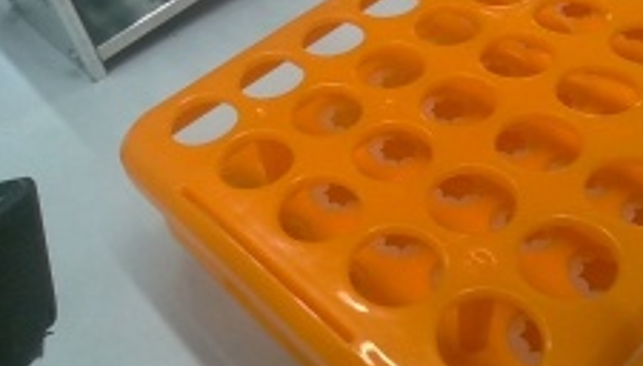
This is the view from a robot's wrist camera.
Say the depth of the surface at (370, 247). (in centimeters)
12.7 centimeters
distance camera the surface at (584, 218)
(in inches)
4.7 inches
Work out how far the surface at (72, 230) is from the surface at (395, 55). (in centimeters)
12.1 centimeters
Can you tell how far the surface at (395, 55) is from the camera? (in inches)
6.6 inches
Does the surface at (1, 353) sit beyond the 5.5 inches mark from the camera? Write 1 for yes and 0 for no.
0
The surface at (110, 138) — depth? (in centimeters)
23.6 centimeters
